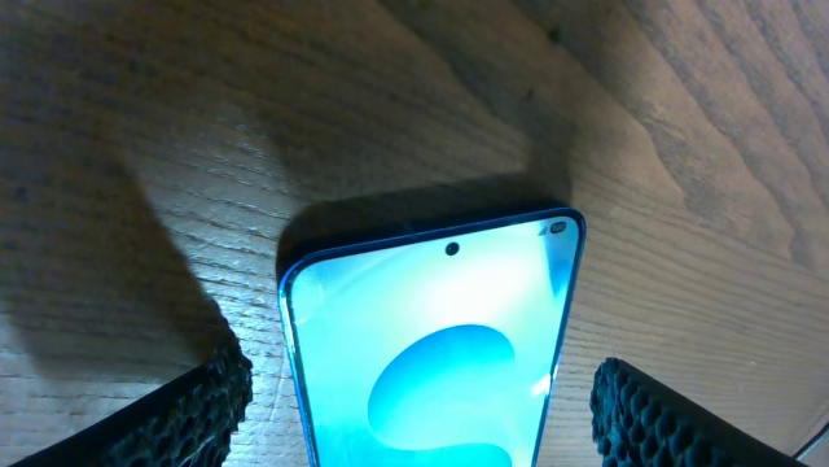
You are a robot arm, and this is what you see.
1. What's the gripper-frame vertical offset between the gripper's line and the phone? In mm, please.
up: 12
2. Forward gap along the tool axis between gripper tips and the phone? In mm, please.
11
